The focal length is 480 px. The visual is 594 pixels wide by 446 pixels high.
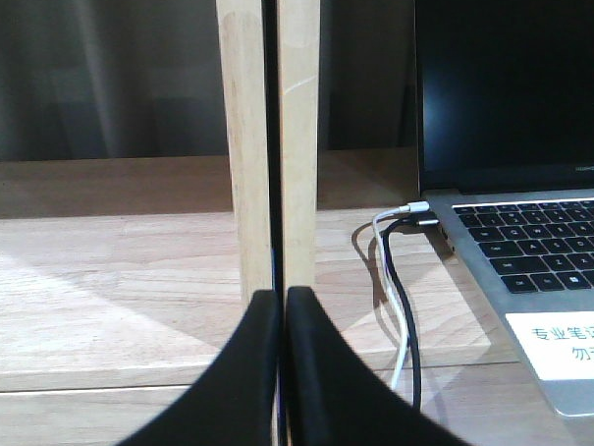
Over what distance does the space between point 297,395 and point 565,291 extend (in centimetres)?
30.8

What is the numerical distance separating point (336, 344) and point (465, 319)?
266mm

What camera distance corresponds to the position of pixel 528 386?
0.33 meters

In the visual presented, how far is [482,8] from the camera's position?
0.43m

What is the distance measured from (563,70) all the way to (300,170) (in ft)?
1.11

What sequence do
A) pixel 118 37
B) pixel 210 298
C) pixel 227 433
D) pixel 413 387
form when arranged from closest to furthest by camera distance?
pixel 227 433
pixel 413 387
pixel 210 298
pixel 118 37

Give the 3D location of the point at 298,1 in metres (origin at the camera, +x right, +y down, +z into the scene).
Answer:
(0.001, -0.091, 0.196)

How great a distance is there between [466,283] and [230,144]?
22.4 cm

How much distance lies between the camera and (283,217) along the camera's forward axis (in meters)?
0.22

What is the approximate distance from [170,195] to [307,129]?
0.28m

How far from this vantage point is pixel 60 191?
48.5 cm

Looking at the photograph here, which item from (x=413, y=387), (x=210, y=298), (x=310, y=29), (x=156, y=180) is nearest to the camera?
(x=310, y=29)

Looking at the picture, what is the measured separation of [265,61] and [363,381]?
0.16 meters

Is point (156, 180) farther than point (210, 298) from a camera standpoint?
Yes

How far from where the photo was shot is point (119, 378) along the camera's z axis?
0.988 feet

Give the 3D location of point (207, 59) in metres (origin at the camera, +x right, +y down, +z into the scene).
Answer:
(-0.113, -0.207, 0.606)

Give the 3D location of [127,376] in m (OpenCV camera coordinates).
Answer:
(-0.104, 0.094, 0.300)

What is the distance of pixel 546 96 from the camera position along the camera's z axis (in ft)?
1.46

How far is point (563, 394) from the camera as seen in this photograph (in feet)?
0.89

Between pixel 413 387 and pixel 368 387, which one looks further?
pixel 413 387

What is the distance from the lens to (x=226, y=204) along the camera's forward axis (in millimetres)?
457

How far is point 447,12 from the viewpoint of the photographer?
425mm
